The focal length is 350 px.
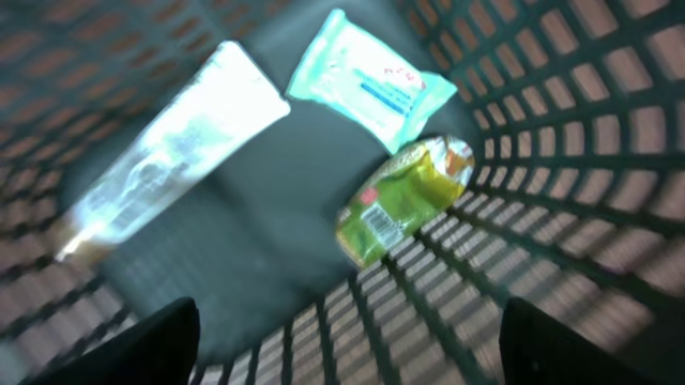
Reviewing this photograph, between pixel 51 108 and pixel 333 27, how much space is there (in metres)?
0.223

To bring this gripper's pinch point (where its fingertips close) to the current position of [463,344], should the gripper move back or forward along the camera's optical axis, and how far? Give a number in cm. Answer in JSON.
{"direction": "forward", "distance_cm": 7.8}

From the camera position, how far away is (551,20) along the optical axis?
194 mm

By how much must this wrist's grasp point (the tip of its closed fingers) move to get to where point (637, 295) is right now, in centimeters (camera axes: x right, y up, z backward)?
(11.9, -0.7, -4.3)

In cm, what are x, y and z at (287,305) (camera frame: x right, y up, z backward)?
(-5.5, -10.7, -33.5)

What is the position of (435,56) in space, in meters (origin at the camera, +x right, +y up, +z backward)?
(0.081, 0.122, -0.308)

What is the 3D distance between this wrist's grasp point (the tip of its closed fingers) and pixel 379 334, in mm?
144

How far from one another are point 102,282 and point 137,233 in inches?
1.97

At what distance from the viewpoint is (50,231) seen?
0.903ft

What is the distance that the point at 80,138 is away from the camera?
278 millimetres

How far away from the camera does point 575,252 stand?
0.582 ft

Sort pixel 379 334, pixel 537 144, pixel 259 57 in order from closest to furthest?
pixel 379 334, pixel 537 144, pixel 259 57

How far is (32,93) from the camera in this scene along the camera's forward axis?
213 mm

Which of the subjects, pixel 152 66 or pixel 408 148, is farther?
pixel 408 148

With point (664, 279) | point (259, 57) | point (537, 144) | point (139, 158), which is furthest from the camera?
point (259, 57)

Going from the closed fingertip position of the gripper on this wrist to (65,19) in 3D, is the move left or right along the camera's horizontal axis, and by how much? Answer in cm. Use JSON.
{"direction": "left", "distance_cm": 14.9}

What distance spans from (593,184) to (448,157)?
0.368 ft

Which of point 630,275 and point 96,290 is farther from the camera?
point 96,290

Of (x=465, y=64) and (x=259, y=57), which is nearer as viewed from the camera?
(x=465, y=64)

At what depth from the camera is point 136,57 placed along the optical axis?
0.242 meters

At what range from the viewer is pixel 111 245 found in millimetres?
286

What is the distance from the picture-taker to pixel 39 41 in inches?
7.34

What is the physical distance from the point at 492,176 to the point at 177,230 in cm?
28.8

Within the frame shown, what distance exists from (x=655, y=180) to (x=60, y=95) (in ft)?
1.153

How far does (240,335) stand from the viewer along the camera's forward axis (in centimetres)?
33.4

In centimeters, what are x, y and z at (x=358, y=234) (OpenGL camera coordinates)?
(1.1, -3.3, -28.2)

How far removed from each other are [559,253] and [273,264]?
0.778 ft
